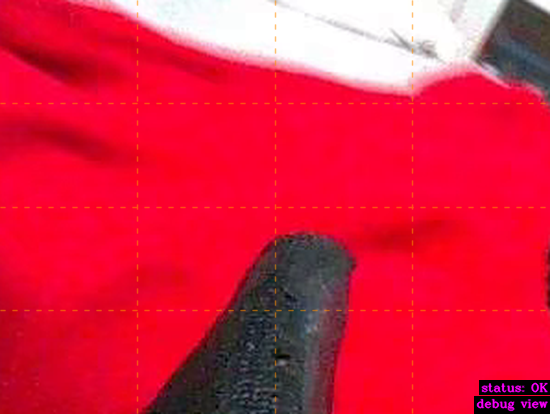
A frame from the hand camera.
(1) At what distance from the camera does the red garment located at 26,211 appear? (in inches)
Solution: 6.9 inches, roughly.
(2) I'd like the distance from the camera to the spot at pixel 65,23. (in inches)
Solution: Maybe 9.5 inches.
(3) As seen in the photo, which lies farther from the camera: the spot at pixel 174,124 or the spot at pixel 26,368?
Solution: It would be the spot at pixel 174,124.
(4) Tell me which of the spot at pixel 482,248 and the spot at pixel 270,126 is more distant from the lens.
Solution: That would be the spot at pixel 270,126.
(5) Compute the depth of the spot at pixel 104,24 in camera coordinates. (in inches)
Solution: Estimated at 10.1 inches.
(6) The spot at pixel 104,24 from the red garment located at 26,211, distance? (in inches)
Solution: Approximately 4.1 inches.
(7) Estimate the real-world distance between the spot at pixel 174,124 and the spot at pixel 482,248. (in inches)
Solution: 4.0 inches
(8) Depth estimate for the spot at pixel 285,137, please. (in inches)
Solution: 9.9 inches, roughly.
